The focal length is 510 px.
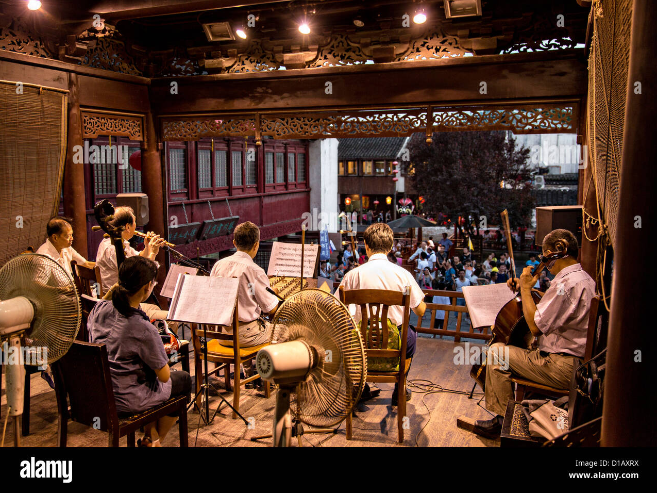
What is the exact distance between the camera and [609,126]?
277 cm

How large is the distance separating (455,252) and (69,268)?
1715 cm

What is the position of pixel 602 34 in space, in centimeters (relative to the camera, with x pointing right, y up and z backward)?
(170, 132, -318)

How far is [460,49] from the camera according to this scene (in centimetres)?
578

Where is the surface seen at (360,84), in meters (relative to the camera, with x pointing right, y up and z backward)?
(0.38, 1.94, -6.16)

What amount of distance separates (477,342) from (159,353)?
7367mm

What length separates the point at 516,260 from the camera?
21894 millimetres

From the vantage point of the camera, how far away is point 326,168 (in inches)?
836

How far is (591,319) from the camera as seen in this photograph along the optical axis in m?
3.33

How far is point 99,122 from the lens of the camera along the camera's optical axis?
6.34m

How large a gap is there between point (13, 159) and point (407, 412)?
15.2ft

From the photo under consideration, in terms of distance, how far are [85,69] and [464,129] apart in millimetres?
4509

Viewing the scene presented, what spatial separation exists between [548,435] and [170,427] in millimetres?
2431

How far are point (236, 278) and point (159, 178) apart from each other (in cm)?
399

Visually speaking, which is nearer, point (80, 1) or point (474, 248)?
point (80, 1)

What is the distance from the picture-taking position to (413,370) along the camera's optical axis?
5561 mm

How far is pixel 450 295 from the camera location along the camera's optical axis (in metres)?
6.26

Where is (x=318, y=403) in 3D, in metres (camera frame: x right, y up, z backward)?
(-0.05, -0.73, -2.39)

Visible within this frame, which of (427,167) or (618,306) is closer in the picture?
(618,306)

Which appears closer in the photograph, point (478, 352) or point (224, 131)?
point (478, 352)

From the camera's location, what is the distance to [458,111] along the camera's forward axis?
19.6ft

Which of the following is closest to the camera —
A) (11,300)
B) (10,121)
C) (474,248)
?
(11,300)

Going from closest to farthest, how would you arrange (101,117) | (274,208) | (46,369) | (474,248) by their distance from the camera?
(46,369), (101,117), (274,208), (474,248)
